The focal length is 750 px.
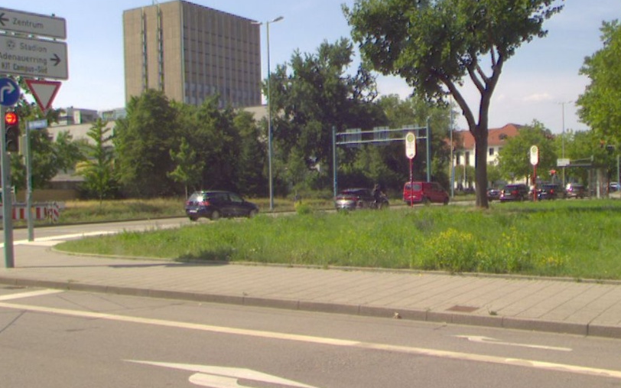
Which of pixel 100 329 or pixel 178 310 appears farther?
pixel 178 310

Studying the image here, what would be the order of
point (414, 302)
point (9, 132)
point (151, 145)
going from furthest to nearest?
1. point (151, 145)
2. point (9, 132)
3. point (414, 302)

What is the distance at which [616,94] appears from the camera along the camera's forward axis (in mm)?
50619

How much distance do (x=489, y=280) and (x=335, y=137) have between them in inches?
2633

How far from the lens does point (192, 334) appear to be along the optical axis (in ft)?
28.8

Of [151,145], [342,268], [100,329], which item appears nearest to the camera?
[100,329]

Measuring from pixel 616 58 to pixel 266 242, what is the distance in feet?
134

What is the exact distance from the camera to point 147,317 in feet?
33.2

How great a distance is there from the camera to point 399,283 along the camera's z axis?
462 inches

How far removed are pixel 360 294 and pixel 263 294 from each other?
1.44 m

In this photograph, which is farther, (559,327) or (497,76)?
(497,76)

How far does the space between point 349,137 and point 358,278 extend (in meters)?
65.7

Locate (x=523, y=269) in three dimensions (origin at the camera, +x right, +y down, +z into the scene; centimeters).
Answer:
(343, 117, 1187)

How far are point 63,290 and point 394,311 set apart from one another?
20.8 feet

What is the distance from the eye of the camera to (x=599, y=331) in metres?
8.15

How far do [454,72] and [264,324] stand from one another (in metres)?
21.4

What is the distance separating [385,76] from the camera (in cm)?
2998

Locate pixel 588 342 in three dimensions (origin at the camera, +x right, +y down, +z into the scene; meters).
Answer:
(2.98, 1.52, 7.86)

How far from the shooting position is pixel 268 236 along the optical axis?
18665 millimetres

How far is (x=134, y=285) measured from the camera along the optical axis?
12708 millimetres

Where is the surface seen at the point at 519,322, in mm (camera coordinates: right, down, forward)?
(2462, 1451, 8665)

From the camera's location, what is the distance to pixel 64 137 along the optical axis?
63.8 meters

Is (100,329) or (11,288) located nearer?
(100,329)
